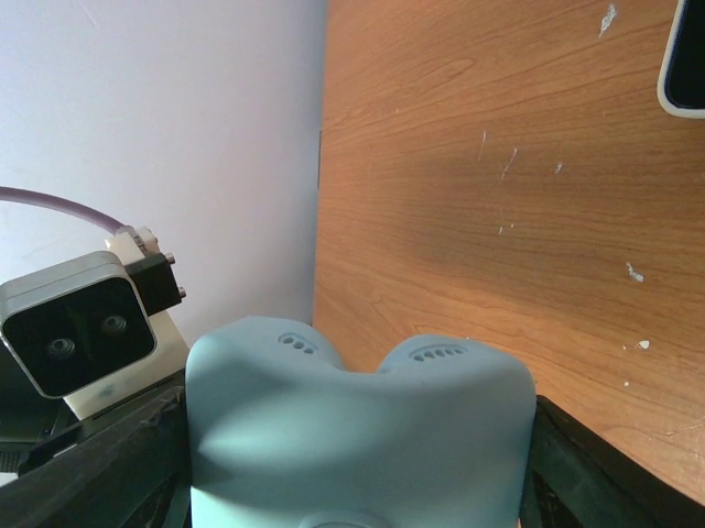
How far from the camera would you say the spot at pixel (273, 499) is?
[A] 1.8 inches
[B] 3.1 inches
B
How far from the camera would you say the spot at pixel (229, 56) is?
[A] 4.6 inches
[B] 23.4 inches
[C] 7.9 inches
[D] 13.6 inches
B
How far from the camera would you say the spot at pixel (539, 167) is?
[A] 14.0 inches
[B] 9.5 inches
[C] 6.5 inches
[D] 20.6 inches
B
How far from the camera would you say the spot at pixel (179, 460) is?
[A] 6.4 inches
[B] 12.4 inches
[C] 24.2 inches
[D] 3.3 inches
D
